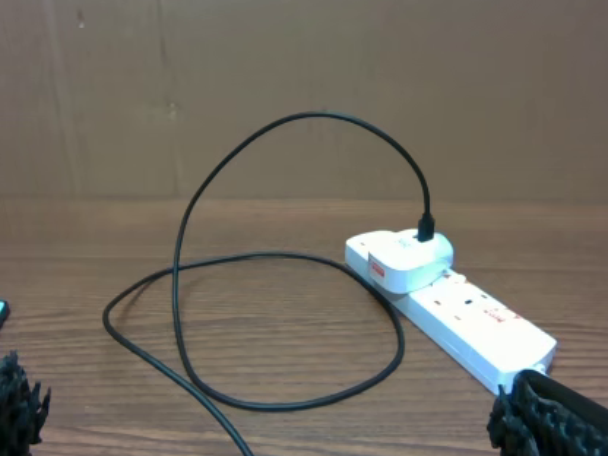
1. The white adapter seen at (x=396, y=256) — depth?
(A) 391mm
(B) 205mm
A
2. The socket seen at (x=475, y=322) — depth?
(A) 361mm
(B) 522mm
A
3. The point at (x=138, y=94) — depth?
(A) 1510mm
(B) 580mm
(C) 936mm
B
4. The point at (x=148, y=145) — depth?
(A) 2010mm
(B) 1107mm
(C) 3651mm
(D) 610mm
D
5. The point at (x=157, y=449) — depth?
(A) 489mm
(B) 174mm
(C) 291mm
C
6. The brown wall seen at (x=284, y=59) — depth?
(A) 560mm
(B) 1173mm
A
